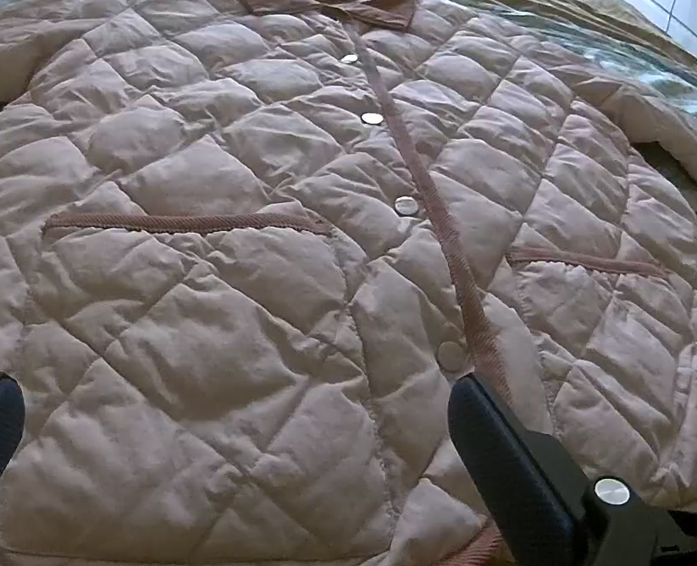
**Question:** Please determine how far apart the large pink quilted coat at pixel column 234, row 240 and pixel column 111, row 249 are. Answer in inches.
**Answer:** ~2.3 inches

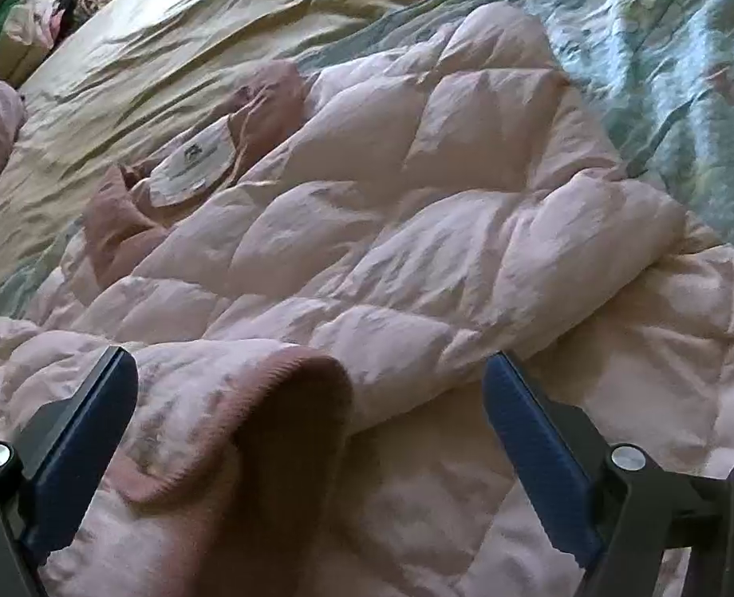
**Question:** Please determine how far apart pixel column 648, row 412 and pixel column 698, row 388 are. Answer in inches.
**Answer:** ~0.8 inches

